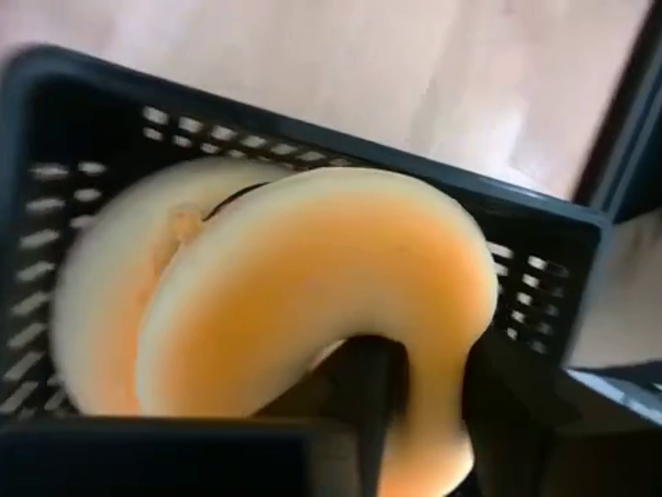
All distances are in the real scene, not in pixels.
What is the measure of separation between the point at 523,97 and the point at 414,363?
5.45 inches

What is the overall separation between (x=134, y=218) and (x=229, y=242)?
0.112 feet

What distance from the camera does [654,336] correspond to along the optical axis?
55.0cm

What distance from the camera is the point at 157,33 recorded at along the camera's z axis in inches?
4.97

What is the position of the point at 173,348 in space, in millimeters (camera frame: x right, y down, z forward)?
(-29, 19, 86)

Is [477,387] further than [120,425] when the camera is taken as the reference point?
Yes

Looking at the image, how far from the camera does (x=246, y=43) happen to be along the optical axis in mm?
134

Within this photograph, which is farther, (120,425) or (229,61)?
(229,61)

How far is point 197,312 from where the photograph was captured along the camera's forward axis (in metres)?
0.085

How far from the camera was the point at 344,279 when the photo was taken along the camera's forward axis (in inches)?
3.30

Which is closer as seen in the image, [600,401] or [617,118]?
[600,401]

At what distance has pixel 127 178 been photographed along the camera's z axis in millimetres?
121

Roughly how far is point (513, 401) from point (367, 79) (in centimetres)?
11.7

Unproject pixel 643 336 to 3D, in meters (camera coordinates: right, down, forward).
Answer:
(0.417, 0.117, 0.550)

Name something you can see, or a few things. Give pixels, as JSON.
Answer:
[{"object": "paler doughnut", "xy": [101, 296]}]

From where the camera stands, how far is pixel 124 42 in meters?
0.124

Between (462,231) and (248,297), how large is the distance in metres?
0.043

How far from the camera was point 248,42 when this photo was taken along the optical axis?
0.135 m
